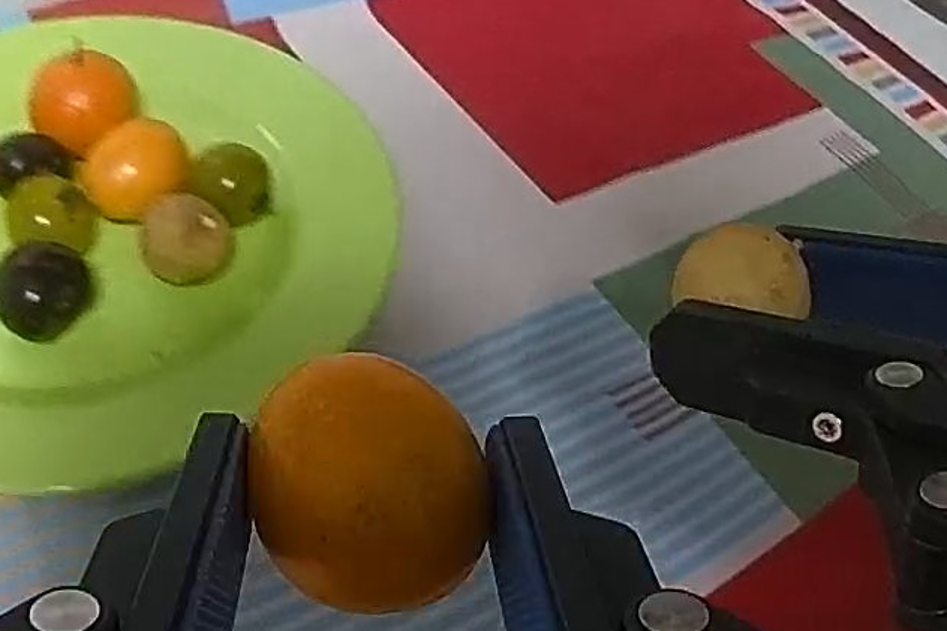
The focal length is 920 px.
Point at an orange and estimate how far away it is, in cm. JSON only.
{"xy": [367, 481], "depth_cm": 10.5}
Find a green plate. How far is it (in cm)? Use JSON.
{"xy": [334, 152], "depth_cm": 32.1}
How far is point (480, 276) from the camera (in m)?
0.305
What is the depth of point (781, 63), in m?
0.428
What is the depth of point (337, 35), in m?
0.405
